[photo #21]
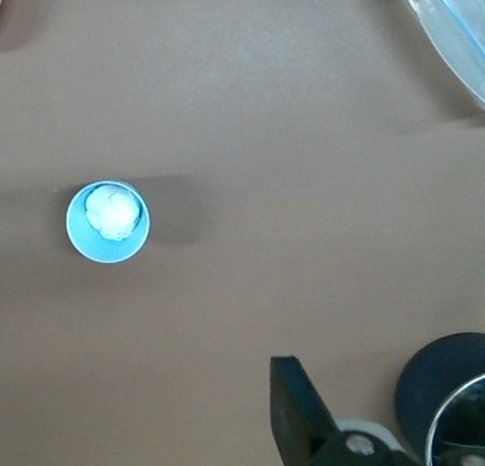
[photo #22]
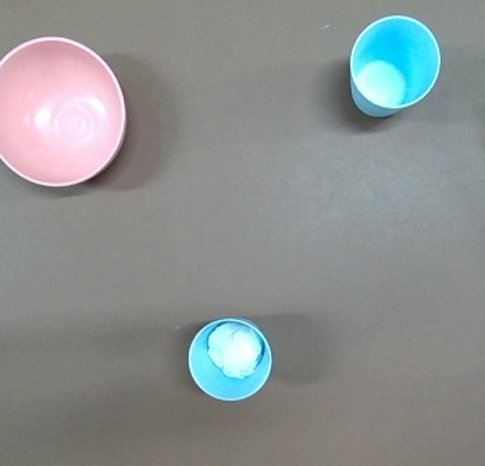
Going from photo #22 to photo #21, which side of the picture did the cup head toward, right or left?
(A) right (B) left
(B) left
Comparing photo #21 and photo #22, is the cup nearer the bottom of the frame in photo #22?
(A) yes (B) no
(A) yes
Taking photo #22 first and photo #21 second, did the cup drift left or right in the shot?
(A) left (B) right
(A) left
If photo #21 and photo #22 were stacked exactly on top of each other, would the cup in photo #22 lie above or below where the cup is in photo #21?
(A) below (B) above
(A) below
